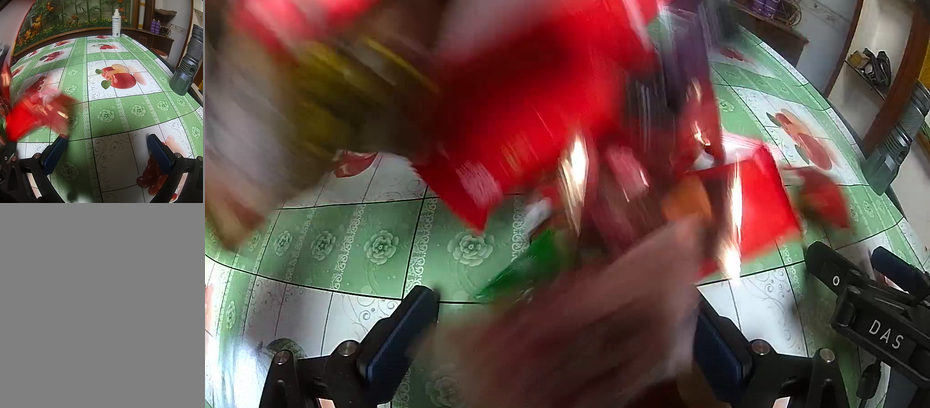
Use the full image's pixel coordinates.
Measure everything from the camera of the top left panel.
### Based on this photo, what's the distance between the tablecloth at 120,112 and the point at 94,183 (m)?
0.099 meters

### Based on this photo, what's the distance between the point at 177,60 and the point at 170,42 (m)?
0.300 meters

### Based on this photo, what's the distance between the point at 100,101 and the point at 73,83 (m)?
0.071 meters

### Based on this photo, what's the distance between the point at 169,159 and the point at 142,99 (m)?
0.107 meters

### what is distance of the tablecloth at 120,112 to the camera
(Unit: m)
0.133 meters

### Checking: how far is the point at 100,101 from my camera right now (m)?
0.147 meters

### depth of the point at 94,183
(Unit: m)
0.075 meters

### For the point at 170,42 and the point at 169,159, whose distance to the camera is larger?
The point at 170,42

